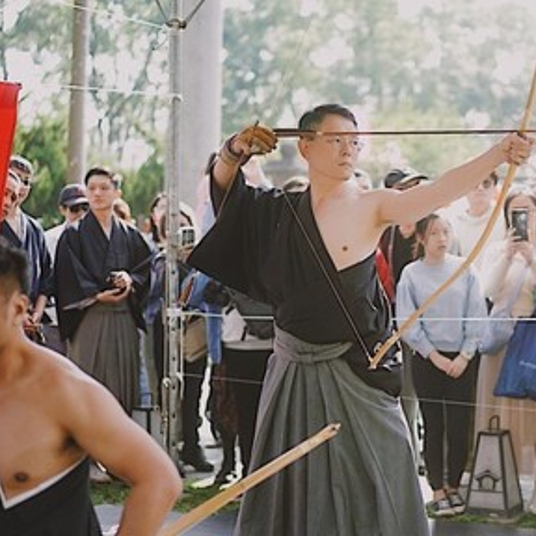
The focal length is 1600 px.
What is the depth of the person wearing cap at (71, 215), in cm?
742.6
